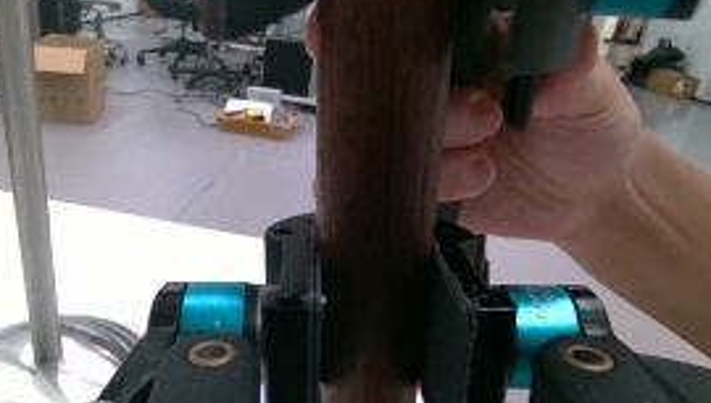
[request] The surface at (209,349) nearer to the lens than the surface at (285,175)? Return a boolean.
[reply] True
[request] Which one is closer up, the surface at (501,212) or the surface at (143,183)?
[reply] The surface at (501,212)
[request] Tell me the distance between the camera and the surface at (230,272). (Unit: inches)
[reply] Around 21.4 inches
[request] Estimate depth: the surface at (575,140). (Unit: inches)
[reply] Around 7.3 inches
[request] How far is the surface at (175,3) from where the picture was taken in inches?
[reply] Around 147.2 inches
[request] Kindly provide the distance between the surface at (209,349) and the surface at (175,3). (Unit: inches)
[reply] Around 160.1 inches
